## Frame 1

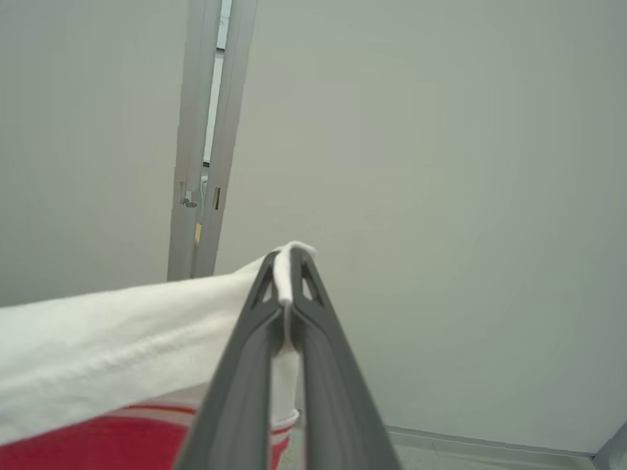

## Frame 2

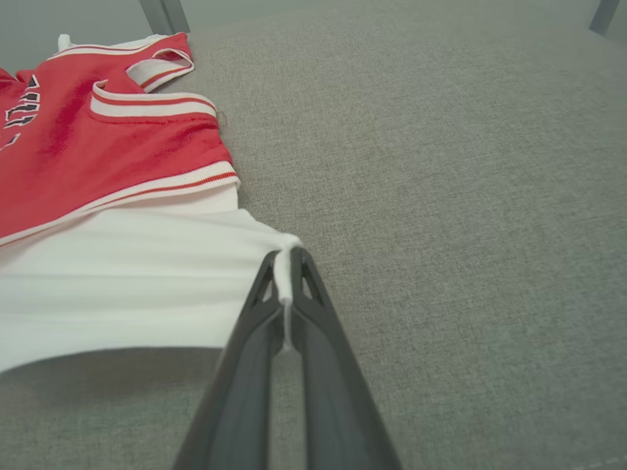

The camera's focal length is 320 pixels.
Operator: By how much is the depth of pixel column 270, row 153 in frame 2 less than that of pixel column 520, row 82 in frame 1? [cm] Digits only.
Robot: 26.9
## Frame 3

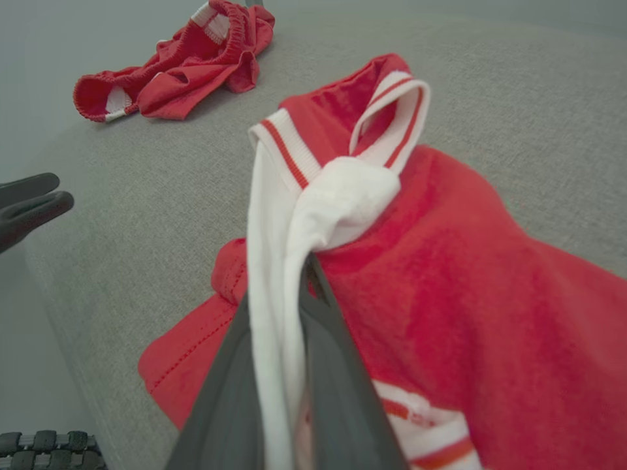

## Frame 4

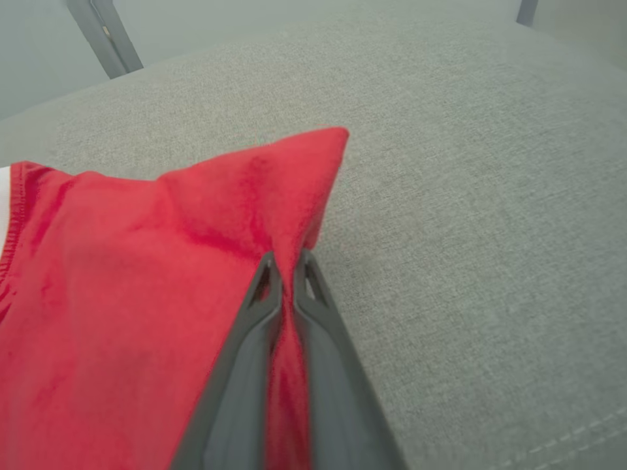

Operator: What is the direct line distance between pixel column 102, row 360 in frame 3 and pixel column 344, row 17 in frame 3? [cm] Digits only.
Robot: 42.5
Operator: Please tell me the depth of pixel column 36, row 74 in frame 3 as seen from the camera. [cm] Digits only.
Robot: 58.8
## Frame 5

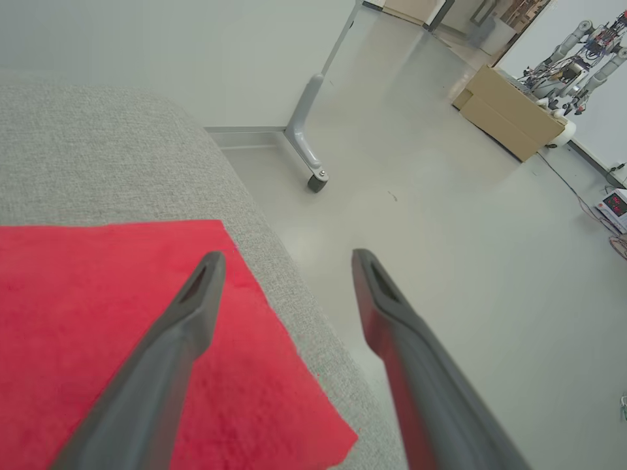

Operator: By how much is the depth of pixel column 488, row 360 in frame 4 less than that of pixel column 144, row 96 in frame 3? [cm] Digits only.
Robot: 13.5
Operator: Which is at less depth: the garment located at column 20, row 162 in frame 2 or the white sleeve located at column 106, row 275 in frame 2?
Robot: white sleeve
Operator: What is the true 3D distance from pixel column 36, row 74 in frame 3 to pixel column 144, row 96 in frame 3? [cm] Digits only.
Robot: 57.1
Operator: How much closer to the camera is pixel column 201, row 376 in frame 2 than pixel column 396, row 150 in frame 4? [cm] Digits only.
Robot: 7.5
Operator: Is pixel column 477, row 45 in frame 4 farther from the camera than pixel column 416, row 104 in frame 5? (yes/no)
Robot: no
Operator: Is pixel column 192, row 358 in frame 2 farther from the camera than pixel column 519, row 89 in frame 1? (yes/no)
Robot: no
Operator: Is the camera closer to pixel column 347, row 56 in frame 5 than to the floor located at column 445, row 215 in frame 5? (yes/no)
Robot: no
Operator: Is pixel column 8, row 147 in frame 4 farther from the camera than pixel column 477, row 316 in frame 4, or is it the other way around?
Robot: pixel column 8, row 147 in frame 4
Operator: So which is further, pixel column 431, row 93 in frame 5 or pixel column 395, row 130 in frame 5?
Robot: pixel column 431, row 93 in frame 5
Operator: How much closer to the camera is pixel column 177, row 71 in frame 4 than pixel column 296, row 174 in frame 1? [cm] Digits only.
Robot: 16.3
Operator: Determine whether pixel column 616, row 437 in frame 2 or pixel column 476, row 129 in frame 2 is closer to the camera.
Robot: pixel column 616, row 437 in frame 2
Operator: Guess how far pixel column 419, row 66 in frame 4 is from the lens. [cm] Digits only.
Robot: 26.8
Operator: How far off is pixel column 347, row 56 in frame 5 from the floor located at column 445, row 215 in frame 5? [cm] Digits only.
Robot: 121.1
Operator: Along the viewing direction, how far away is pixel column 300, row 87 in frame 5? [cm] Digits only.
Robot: 80.4
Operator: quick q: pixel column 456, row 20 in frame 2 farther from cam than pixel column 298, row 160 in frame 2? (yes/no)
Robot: yes
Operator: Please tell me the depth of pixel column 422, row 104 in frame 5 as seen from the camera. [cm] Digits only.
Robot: 197.9
